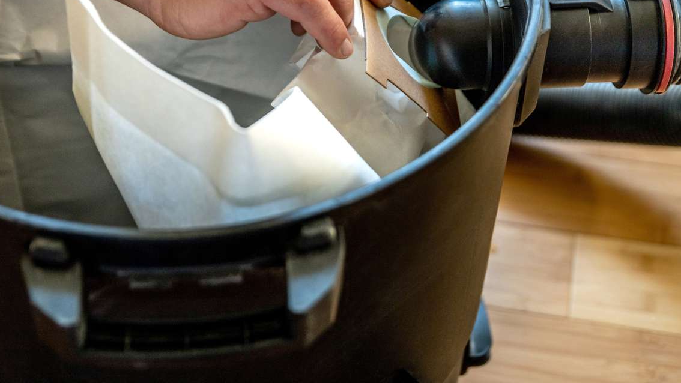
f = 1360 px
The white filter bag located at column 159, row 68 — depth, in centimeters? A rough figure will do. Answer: Somewhere near 89 cm.
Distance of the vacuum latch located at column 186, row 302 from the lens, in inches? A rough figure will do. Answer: Approximately 27 in.
